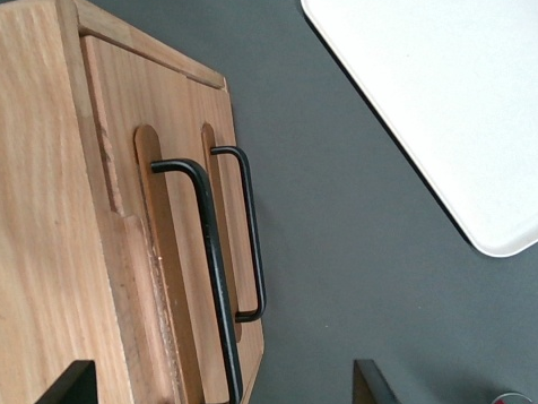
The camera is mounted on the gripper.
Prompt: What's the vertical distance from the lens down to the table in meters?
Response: Approximately 0.516 m

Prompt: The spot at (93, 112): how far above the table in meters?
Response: Approximately 0.313 m

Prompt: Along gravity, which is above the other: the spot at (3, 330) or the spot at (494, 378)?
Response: The spot at (3, 330)

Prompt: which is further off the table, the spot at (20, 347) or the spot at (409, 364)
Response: The spot at (20, 347)

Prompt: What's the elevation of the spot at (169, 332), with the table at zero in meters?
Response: Approximately 0.295 m

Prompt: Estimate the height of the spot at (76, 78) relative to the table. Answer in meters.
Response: Approximately 0.321 m

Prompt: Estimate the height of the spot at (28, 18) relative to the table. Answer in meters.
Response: Approximately 0.325 m

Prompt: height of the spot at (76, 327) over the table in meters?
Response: Approximately 0.332 m

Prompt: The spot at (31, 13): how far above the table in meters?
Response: Approximately 0.325 m

